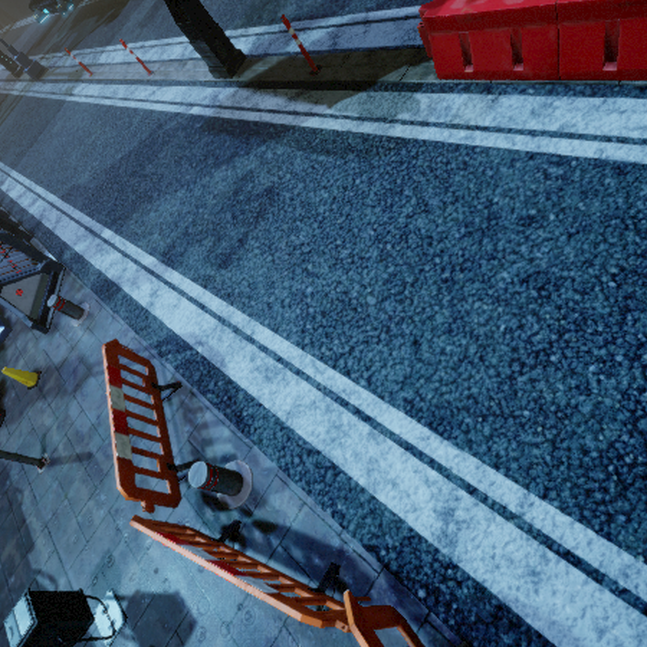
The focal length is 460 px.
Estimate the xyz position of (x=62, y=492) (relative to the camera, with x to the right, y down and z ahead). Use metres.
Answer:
(-3.44, 2.20, 5.83)

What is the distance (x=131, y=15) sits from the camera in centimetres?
1403

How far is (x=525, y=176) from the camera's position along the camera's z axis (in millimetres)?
4525

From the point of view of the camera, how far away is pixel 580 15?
4.15 metres

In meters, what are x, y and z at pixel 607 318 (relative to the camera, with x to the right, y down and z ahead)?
(2.10, -0.05, 3.69)

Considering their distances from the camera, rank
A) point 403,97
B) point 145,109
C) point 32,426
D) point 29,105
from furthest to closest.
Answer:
point 29,105 → point 145,109 → point 32,426 → point 403,97

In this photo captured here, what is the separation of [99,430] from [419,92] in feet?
19.8

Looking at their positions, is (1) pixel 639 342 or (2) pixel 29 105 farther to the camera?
(2) pixel 29 105

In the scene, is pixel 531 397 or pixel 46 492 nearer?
pixel 531 397

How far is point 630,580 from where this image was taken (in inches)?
120

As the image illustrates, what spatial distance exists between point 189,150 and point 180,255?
252 cm

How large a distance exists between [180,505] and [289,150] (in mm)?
4876

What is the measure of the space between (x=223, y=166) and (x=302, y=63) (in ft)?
7.00

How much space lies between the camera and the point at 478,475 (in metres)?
3.66

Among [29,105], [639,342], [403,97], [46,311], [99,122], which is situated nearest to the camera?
[639,342]

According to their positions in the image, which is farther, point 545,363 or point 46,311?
point 46,311

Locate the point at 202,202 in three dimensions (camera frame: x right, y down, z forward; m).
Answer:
(-1.97, -1.97, 7.13)

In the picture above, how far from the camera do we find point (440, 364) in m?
4.15

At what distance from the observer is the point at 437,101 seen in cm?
553

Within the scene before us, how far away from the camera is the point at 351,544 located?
3.88 meters

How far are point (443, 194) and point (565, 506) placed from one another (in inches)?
119

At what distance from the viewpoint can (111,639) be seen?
4539 millimetres

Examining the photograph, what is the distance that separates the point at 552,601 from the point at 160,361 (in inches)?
187
